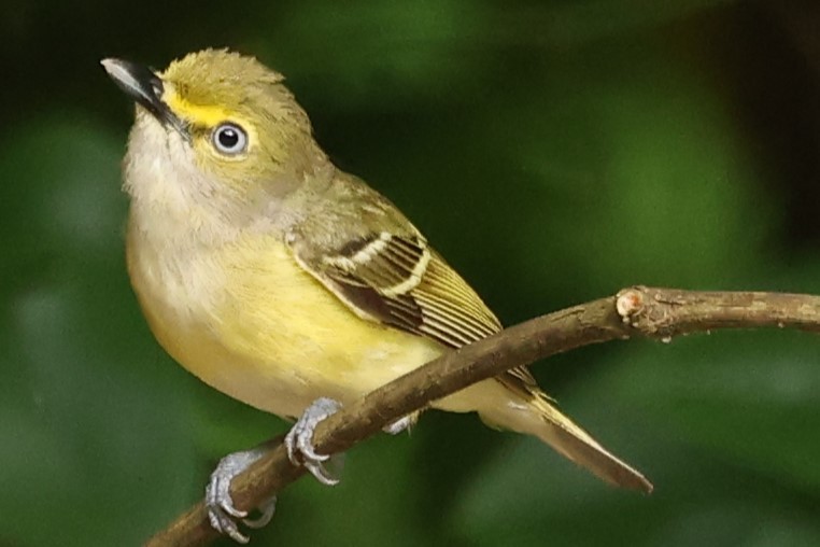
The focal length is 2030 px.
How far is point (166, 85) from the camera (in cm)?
30.8
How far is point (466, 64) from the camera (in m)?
0.430
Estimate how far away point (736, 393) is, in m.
0.388
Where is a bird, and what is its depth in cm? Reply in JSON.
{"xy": [295, 268], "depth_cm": 31.8}
